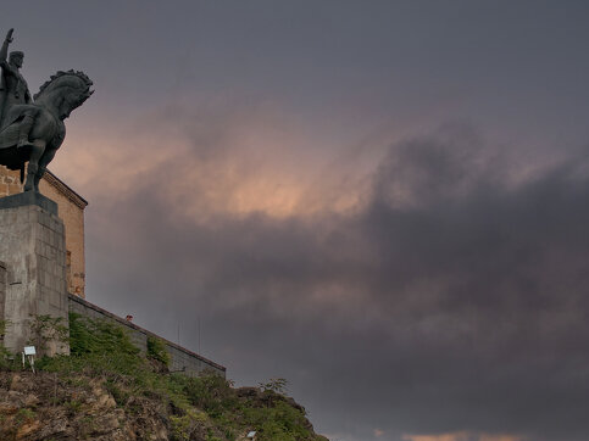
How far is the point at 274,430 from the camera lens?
37299 mm

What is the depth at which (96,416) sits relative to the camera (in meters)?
25.3

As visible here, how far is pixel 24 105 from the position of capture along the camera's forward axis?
2961 centimetres

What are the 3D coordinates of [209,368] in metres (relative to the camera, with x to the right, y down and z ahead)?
(-3.40, 5.92, 43.82)

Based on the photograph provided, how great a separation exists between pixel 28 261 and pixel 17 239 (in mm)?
715

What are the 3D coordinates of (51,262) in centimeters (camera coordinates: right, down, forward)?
(-672, 115, 3005)

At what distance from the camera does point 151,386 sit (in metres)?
30.6

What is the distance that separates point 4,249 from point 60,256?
1.70 meters

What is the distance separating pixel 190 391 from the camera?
3654cm

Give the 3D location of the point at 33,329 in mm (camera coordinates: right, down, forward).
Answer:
(-6916, 2892, 28635)

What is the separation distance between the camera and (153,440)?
26.4 metres

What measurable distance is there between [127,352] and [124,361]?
8.47 feet

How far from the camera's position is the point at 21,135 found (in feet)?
95.7

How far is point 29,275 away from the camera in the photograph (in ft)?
95.9

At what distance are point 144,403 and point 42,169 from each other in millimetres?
7159

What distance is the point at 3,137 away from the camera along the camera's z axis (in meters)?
29.4
